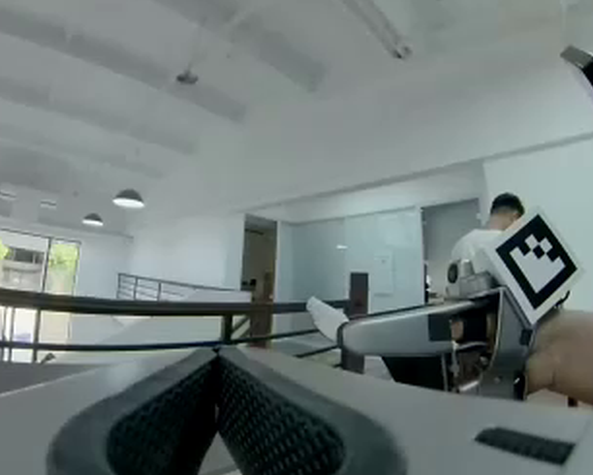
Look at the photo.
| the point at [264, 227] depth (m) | 6.045 |
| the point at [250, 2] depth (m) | 2.255 |
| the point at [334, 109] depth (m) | 3.657 |
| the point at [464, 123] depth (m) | 2.708 |
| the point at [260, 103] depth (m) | 4.211 |
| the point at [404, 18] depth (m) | 2.454 |
